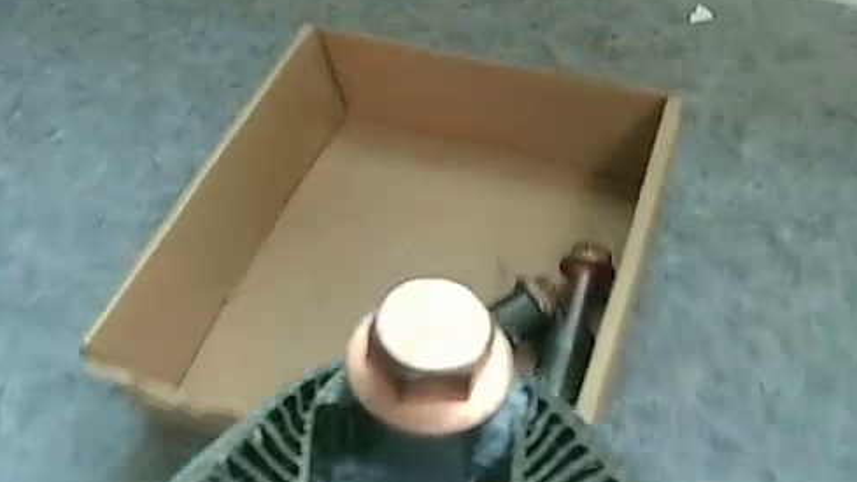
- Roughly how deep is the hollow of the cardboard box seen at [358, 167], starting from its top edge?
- 1.9 inches
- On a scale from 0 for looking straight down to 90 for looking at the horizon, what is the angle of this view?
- 36 degrees
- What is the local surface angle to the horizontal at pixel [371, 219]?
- 1 degree
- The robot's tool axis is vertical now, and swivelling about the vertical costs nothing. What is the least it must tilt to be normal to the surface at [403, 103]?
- 88 degrees
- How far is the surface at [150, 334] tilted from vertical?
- 1 degree
